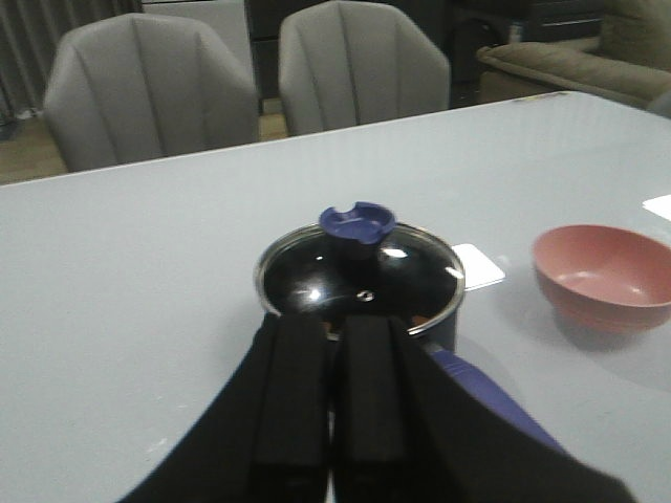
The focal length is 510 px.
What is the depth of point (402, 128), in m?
0.968
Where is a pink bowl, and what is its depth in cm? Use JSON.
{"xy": [604, 277], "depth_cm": 51.6}
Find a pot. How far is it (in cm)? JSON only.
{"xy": [358, 262], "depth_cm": 40.6}
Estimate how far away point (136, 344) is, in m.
0.485
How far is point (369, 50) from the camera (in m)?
1.389
